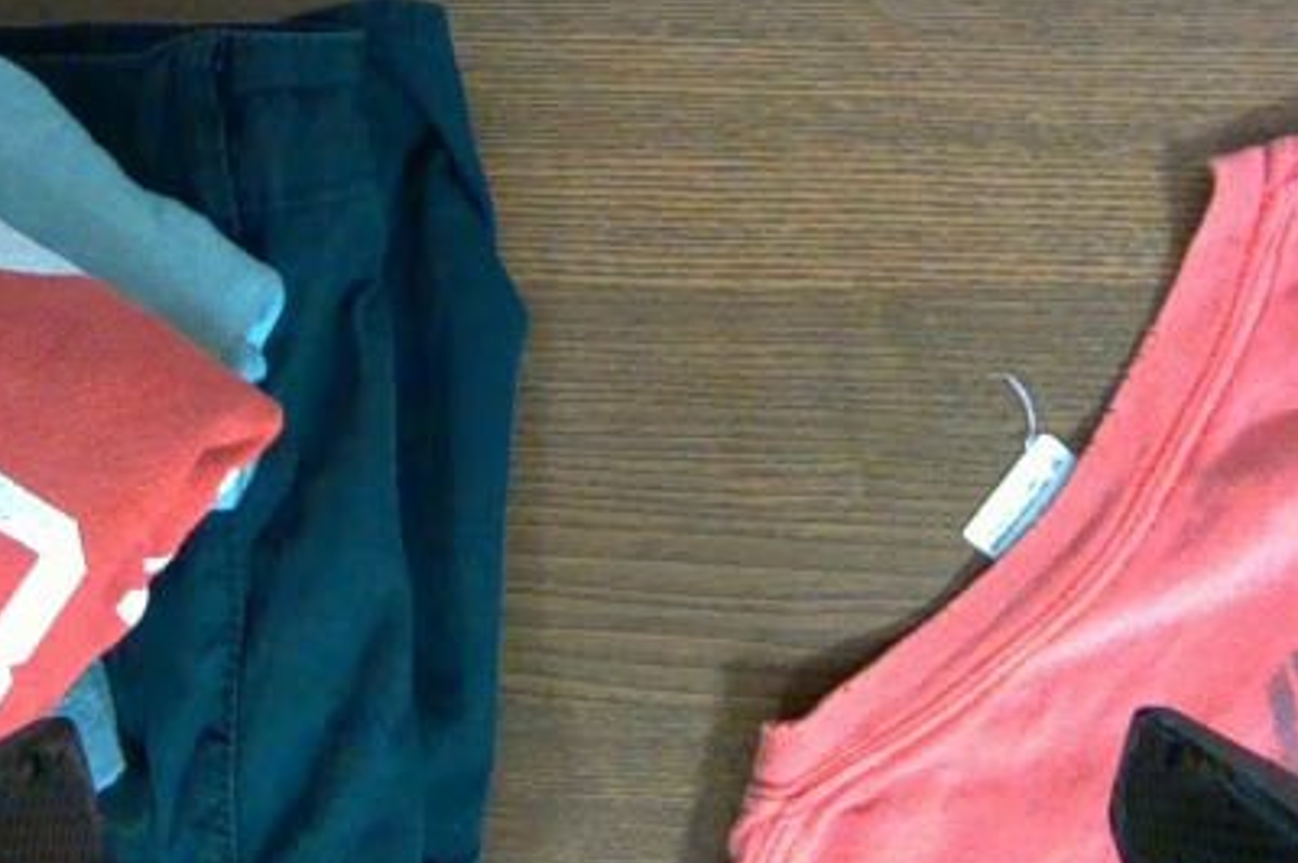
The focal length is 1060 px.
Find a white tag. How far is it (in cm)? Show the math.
Position in the image: (1033, 481)
Edges: (980, 551), (1060, 444)
Size in pixels = √((1060 − 980)² + (551 − 444)²) = 134 px
Real size ≈ 3.2 cm
Distance = focal length × real size ÷ size in pixels = 1060 × 3.2 ÷ 134 = 25.3 cm
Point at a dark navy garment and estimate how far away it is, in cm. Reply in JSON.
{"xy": [303, 666], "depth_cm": 22.3}
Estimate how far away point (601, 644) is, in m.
0.26
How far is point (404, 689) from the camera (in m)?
0.23
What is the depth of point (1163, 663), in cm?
24.6
